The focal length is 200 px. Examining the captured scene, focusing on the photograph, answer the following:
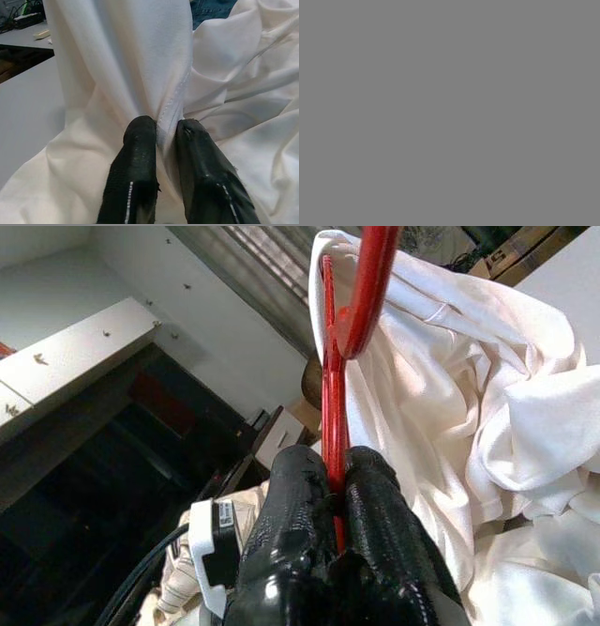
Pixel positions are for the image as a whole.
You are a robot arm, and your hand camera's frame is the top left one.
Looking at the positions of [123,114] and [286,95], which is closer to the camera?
[123,114]

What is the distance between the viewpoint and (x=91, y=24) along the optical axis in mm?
99

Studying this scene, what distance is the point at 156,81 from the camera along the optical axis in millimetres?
94

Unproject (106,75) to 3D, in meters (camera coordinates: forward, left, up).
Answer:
(0.103, 0.023, 0.020)

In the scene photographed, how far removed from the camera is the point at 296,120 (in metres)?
0.14

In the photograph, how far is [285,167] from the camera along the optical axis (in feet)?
0.44

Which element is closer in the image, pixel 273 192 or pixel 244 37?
pixel 273 192

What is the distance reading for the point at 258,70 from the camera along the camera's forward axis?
174 millimetres

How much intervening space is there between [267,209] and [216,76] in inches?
4.36

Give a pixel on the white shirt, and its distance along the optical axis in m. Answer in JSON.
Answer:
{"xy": [160, 136], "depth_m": 0.085}

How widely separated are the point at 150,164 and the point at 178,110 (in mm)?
35

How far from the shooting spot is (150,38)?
0.09 metres

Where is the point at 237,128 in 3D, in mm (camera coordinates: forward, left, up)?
(173, -79, -14)

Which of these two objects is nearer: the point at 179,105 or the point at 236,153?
the point at 179,105

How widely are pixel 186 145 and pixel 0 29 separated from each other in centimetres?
130.9

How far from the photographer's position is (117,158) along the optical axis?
6.5 centimetres

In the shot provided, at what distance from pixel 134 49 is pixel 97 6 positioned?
0.03 metres

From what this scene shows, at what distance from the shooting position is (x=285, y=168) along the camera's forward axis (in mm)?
135
